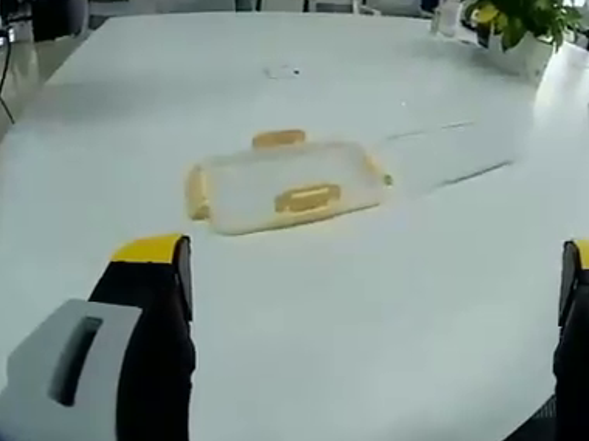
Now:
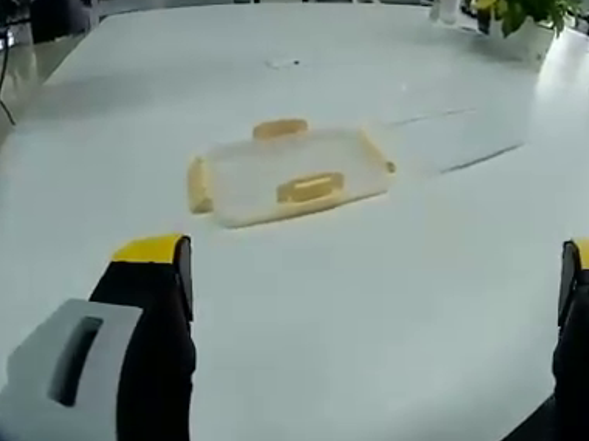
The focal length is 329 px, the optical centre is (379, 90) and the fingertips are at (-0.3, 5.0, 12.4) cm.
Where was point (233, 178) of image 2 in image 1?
[231, 186]
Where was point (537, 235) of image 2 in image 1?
[532, 247]
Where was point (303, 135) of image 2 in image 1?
[300, 146]
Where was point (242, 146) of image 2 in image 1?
[240, 155]
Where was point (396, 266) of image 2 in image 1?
[391, 277]
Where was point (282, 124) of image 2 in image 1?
[280, 135]
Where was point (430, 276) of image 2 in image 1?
[425, 286]
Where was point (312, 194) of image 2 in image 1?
[309, 204]
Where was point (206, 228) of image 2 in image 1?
[204, 234]
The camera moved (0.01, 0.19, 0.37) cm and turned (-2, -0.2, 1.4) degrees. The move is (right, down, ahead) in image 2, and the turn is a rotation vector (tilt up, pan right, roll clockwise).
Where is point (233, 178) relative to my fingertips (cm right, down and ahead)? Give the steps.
In image 1: (231, 186)
Lens distortion: too large to triangulate
Estimated depth ≈ 28.7 cm
Right of the camera ≈ -14.1 cm
Down from the camera ≈ 8.4 cm
Offset = (right, down, depth) - fingertips = (-14.1, 8.4, 28.7) - (-0.3, 5.0, 12.4) = (-13.8, 3.4, 16.3) cm
Is that point where the fingertips would close? no
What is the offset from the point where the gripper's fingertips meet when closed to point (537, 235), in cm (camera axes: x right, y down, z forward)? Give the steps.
In image 1: (532, 247)
Lens distortion: too large to triangulate
Estimated depth ≈ 26.5 cm
Right of the camera ≈ 15.0 cm
Down from the camera ≈ 13.9 cm
Offset = (right, down, depth) - fingertips = (15.0, 13.9, 26.5) - (-0.3, 5.0, 12.4) = (15.3, 8.9, 14.1) cm
Is that point where the fingertips would close? no
